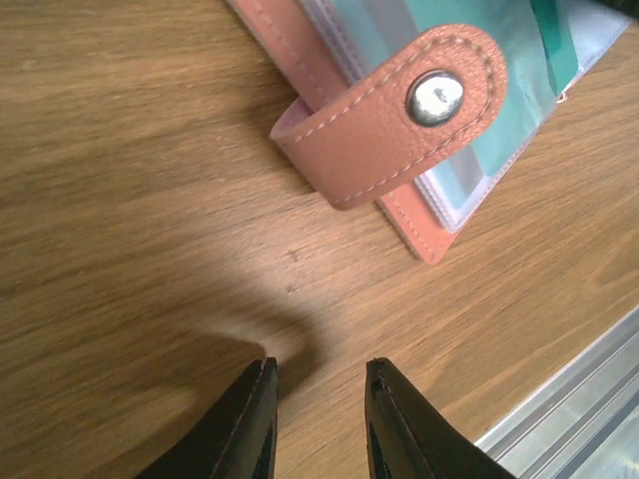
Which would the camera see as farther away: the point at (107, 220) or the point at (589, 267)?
The point at (589, 267)
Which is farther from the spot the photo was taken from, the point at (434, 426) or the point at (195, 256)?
The point at (195, 256)
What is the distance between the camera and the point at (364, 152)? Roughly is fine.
About 7 centimeters
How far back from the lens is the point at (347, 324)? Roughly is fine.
About 11 centimeters
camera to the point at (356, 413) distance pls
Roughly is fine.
About 12 centimeters
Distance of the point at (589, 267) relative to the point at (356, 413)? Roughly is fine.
About 13 centimeters
